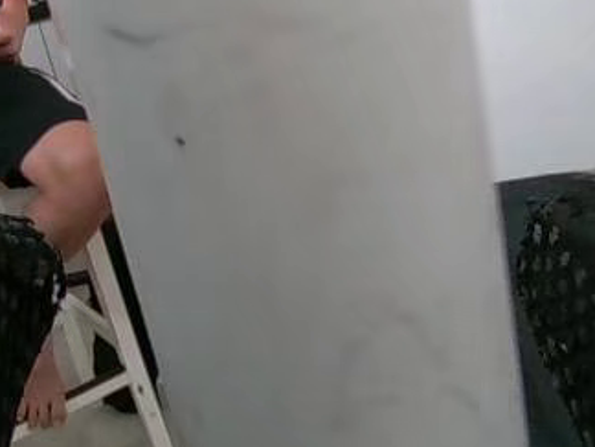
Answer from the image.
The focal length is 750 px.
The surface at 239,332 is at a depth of 3 inches.
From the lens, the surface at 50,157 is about 37 inches away.
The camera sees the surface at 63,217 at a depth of 37 inches.
